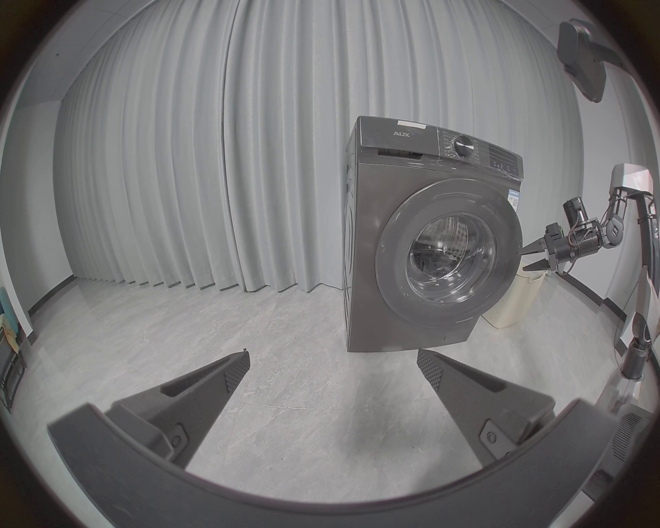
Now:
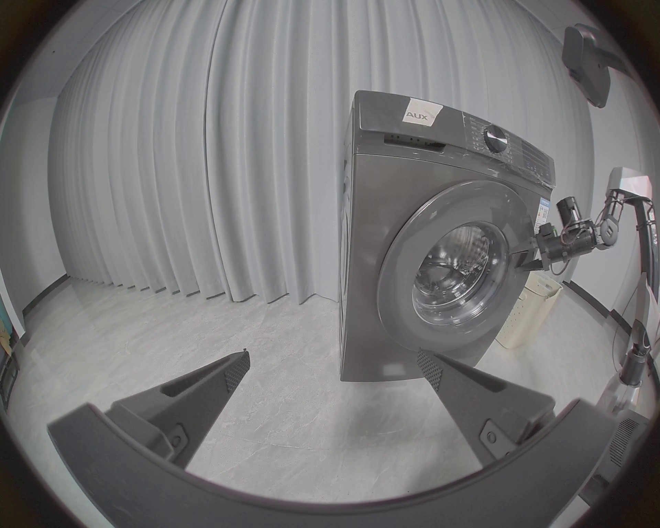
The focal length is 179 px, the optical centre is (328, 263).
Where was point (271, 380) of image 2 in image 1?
[286, 354]
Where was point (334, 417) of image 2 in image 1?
[344, 382]
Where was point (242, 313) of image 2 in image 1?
[256, 301]
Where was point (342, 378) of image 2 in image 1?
[349, 350]
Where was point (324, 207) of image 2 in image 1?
[329, 205]
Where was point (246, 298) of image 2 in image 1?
[259, 288]
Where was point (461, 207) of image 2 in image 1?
[437, 199]
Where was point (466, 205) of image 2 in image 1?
[441, 197]
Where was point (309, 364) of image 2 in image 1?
[319, 340]
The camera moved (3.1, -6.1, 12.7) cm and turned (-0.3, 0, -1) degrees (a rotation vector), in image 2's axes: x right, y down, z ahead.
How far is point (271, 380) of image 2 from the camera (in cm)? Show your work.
Match in image 1: (286, 354)
Lens distortion: too large to triangulate
Depth by eye ≈ 60.1 cm
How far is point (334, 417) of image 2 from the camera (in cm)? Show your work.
Match in image 1: (344, 382)
Lens distortion: too large to triangulate
Depth by eye ≈ 47.9 cm
